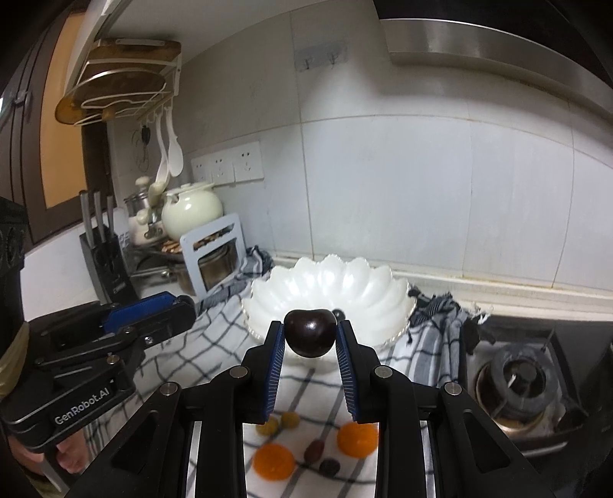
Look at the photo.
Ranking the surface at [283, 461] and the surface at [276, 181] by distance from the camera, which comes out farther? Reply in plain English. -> That's the surface at [276, 181].
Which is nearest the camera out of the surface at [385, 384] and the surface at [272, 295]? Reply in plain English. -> Pretty sure it's the surface at [385, 384].
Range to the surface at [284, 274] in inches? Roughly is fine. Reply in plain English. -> 19 inches from the camera.
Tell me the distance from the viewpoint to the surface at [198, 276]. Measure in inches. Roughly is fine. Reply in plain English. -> 18 inches or so.
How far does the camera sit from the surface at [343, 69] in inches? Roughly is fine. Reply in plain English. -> I'd say 13 inches.
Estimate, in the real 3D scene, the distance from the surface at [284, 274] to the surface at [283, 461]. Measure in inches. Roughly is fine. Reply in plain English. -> Estimated: 14 inches.
